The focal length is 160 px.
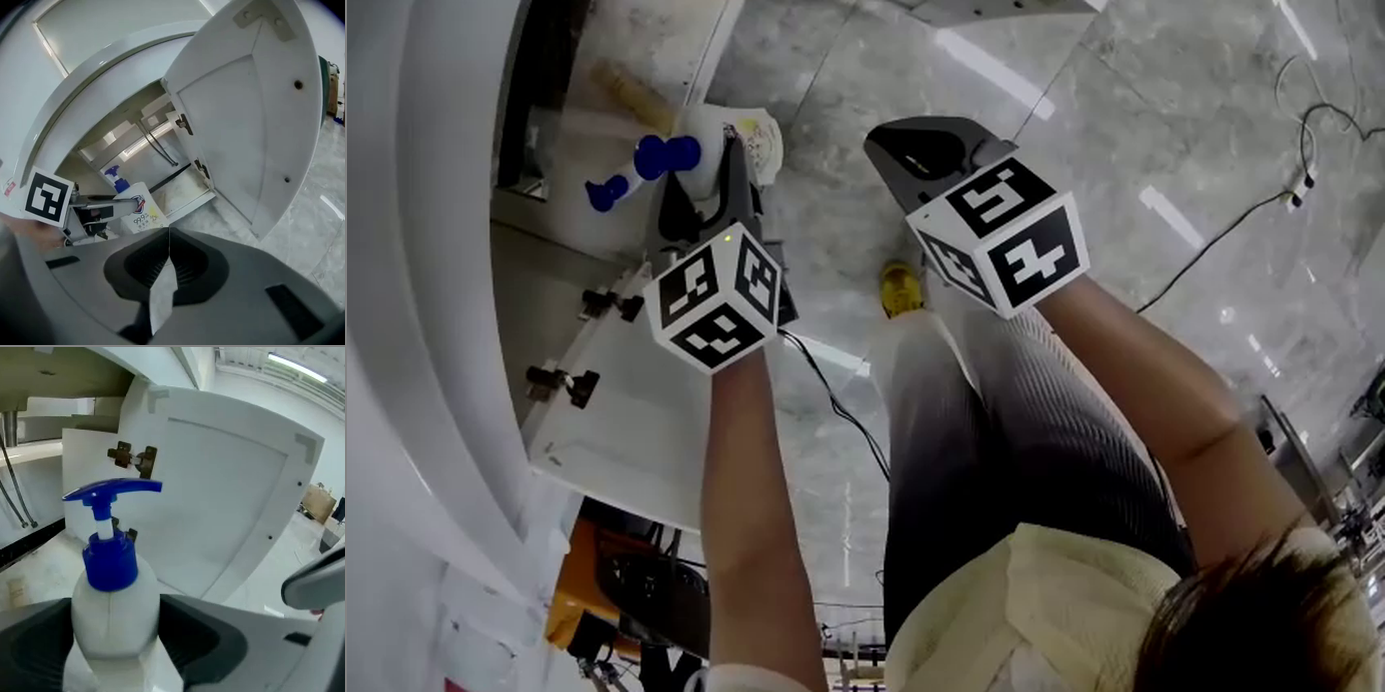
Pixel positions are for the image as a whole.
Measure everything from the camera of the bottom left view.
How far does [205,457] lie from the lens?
252mm

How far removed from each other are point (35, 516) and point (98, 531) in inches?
27.02

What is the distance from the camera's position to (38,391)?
7.23 inches

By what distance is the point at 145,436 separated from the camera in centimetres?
25.4

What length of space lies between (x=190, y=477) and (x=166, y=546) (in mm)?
153

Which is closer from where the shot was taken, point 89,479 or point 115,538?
point 115,538

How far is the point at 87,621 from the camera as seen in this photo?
61mm

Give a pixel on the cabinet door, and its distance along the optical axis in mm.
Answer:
(228, 503), 274 mm

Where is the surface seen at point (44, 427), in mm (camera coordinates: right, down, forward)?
(-407, -333, 365)

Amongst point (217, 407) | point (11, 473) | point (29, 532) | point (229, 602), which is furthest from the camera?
point (229, 602)

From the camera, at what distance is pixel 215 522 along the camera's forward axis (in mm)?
293

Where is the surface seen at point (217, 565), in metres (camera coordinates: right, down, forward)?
(0.094, 0.092, 0.326)

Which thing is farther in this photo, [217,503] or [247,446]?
[217,503]

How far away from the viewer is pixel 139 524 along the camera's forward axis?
1.088 feet

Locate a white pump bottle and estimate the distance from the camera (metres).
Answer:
[113,602], 0.067 metres

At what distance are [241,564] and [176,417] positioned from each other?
0.284m

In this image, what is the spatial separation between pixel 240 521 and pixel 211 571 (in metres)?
0.124

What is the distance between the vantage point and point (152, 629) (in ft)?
0.242

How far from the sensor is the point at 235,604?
743 mm
